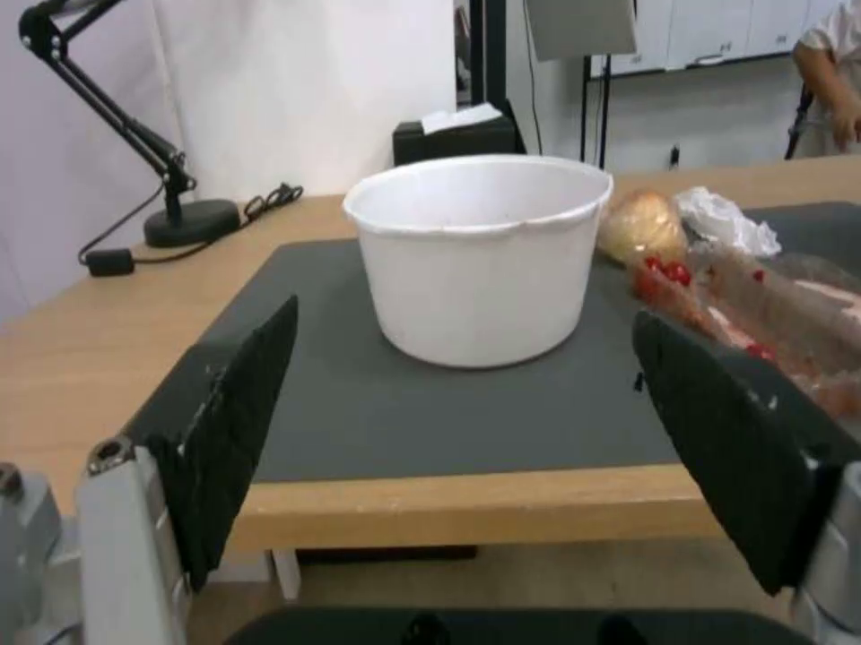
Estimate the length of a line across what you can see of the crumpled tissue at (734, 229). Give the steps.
Real size: about 13.4 cm
Edges: (676, 200), (780, 252)
Apparent size = sqrt((780 - 676)^2 + (252 - 200)^2) = 116 px
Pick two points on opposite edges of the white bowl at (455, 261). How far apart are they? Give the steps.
Real size: about 18.3 cm
Edges: (364, 266), (591, 256)
Apparent size = sqrt((591 - 364)^2 + (266 - 256)^2) = 227 px
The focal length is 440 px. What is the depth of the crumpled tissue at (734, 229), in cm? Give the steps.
Distance = focal length * real size / apparent size = 440 * 13.4 / 116 = 50.8 cm
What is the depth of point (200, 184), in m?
0.90
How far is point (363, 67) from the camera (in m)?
0.83
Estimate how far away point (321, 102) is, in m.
0.85
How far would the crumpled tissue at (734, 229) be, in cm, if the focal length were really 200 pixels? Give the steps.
Distance = focal length * real size / apparent size = 200 * 13.4 / 116 = 23.1 cm
